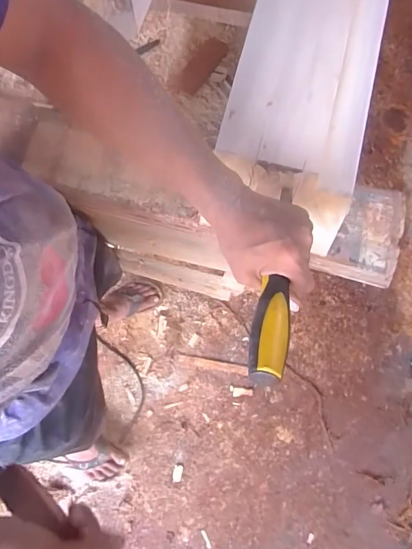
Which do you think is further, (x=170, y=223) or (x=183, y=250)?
(x=183, y=250)

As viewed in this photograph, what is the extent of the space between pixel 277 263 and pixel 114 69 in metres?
0.216

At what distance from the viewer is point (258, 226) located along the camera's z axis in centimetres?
34.9

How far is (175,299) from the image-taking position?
1274 mm

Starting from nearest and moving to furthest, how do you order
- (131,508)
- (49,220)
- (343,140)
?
(49,220) → (343,140) → (131,508)

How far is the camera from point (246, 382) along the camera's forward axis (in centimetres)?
126.3

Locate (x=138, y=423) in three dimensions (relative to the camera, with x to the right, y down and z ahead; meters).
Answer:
(-0.219, 0.466, 1.220)

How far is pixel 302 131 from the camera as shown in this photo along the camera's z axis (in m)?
0.449

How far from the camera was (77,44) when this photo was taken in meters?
0.267

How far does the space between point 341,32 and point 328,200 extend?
22.3cm

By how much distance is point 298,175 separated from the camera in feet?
1.439

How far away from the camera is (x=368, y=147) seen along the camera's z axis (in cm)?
147.8

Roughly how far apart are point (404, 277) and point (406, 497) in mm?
666

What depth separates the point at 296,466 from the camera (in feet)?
3.947

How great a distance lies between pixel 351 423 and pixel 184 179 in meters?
1.173

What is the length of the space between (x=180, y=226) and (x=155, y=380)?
2.774ft

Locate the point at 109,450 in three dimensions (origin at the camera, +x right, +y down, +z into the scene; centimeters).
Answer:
(-28.8, 51.0, 113.7)

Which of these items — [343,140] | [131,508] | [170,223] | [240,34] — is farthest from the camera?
[131,508]

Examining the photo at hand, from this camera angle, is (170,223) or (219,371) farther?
(219,371)

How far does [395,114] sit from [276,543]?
162.5 cm

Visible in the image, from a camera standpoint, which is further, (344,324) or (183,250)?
(344,324)

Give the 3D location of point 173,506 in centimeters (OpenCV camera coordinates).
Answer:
(-10.3, 69.2, 118.8)

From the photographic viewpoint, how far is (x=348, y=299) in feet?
4.194
